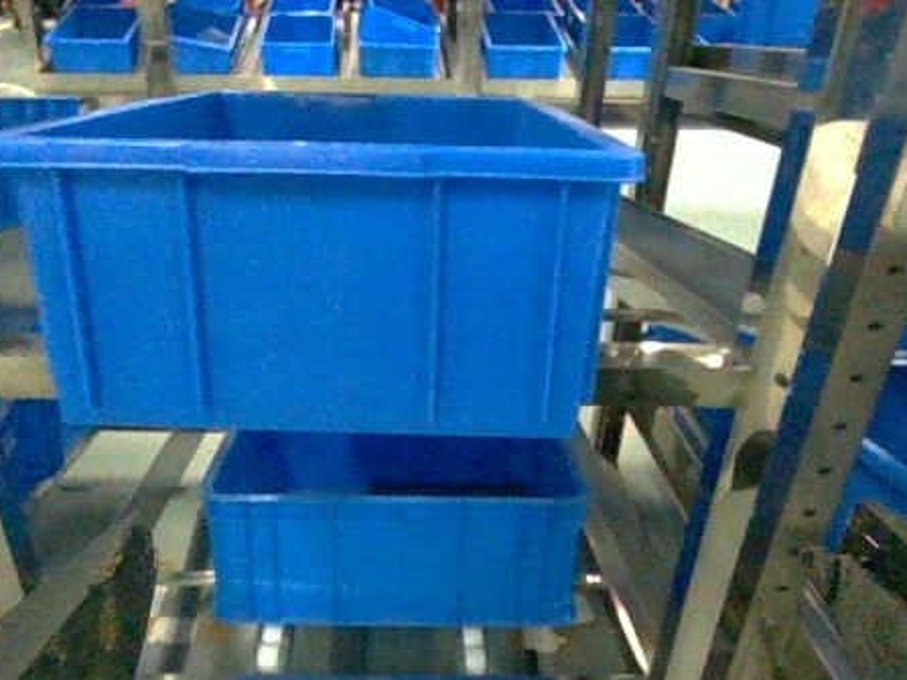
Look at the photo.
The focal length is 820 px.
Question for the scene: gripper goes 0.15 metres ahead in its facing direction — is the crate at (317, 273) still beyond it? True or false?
True
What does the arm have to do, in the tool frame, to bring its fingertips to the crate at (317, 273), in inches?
Left by 2.6 inches, down by 4.6 inches, forward by 13.2 inches
